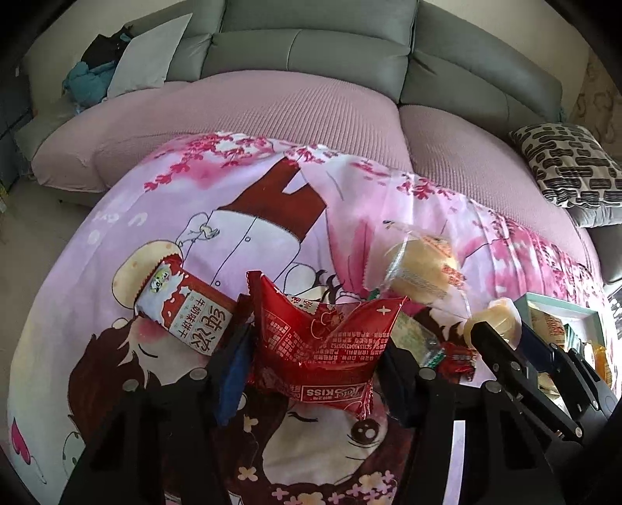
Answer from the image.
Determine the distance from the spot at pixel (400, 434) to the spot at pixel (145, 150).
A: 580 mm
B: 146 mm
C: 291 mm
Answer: A
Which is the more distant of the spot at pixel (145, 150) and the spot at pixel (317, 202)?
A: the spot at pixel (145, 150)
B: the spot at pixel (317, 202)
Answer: A
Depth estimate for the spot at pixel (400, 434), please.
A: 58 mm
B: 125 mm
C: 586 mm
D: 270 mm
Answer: B
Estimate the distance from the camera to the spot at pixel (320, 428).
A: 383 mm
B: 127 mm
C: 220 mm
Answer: B
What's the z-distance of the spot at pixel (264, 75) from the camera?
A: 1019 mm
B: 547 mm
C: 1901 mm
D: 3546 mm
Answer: B
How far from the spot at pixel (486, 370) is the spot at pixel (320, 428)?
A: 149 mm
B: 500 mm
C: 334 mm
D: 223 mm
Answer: A
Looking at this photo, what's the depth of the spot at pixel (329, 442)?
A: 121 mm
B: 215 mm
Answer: A
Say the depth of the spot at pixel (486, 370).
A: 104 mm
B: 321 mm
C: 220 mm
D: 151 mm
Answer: D
